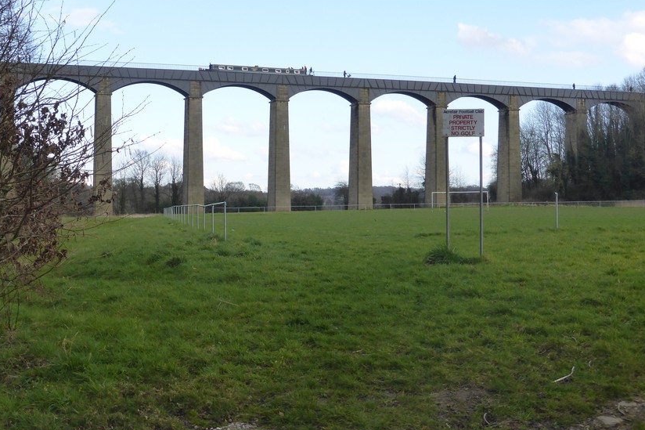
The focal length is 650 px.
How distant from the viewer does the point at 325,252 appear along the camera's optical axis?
12.6 meters

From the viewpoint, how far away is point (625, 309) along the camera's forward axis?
7434mm

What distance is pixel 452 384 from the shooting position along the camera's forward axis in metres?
5.91

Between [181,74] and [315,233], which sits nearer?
[315,233]

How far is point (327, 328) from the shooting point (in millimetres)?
7339

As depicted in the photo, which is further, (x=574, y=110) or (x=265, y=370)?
(x=574, y=110)

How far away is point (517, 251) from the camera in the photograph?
11.8 meters

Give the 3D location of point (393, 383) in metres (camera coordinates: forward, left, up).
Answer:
(5.98, -0.65, -1.54)

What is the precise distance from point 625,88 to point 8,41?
270 feet

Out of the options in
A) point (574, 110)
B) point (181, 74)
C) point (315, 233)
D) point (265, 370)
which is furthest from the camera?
point (574, 110)

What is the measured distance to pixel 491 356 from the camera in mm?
6352

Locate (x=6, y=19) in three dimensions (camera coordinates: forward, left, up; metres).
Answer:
(5.35, 2.62, 1.62)

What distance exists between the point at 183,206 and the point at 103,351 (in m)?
20.4

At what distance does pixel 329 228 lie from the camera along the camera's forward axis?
24.0 metres

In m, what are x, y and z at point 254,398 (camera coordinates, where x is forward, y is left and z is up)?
(5.72, 0.60, -1.61)

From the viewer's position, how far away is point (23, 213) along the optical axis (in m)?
5.76

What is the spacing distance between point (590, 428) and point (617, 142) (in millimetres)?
70518

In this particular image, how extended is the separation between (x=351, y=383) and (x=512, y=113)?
2657 inches

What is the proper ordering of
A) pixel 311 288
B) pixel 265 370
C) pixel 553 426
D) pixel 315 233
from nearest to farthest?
pixel 553 426
pixel 265 370
pixel 311 288
pixel 315 233

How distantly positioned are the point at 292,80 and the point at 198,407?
2355 inches

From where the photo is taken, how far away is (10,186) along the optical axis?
5.43m

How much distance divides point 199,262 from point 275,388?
5.40 meters
